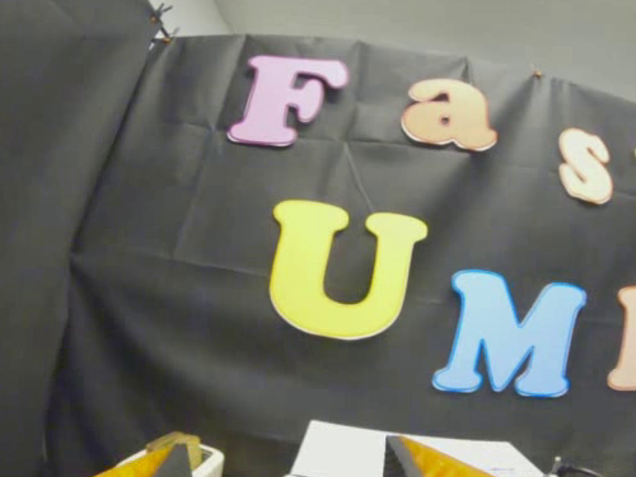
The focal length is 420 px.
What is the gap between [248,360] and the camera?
84.7 centimetres

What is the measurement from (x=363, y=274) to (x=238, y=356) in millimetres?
353

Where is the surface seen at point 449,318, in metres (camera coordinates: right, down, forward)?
(0.305, 0.204, 0.885)

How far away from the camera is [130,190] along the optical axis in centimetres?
95.9

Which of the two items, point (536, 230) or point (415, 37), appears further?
point (415, 37)

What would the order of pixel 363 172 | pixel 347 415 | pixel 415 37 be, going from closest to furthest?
pixel 347 415, pixel 363 172, pixel 415 37

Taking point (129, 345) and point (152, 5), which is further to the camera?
point (152, 5)

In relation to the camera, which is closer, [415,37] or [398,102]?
[398,102]

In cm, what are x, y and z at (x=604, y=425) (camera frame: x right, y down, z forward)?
(77.5, 53.2, 76.4)

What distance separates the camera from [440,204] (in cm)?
96.9

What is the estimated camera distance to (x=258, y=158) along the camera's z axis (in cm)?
102.0

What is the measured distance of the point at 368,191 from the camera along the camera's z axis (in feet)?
3.25

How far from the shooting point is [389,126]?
105.5cm

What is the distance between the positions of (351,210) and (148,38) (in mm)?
912

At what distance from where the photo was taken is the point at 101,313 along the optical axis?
0.86m

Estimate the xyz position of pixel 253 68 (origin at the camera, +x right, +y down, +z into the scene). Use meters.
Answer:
(-0.184, -0.591, 1.127)

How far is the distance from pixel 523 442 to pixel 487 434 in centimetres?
10.8

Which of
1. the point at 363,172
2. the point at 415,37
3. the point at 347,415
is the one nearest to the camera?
the point at 347,415

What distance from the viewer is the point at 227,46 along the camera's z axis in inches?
45.29

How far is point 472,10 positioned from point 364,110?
5.772ft

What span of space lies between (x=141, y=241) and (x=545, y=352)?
3.383 ft

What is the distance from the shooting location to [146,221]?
935mm

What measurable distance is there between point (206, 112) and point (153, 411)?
89.9 centimetres
